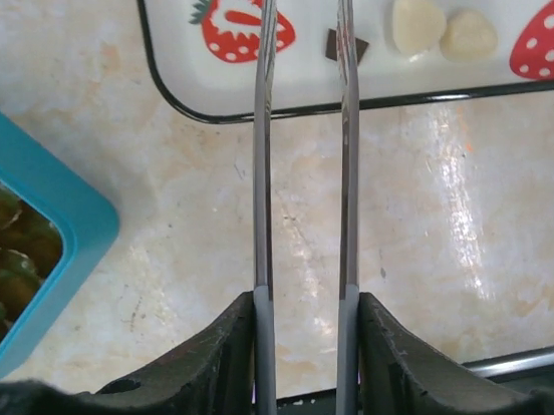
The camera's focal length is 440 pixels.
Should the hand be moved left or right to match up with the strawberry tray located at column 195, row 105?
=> left
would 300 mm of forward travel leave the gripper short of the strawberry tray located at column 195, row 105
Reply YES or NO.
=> NO.
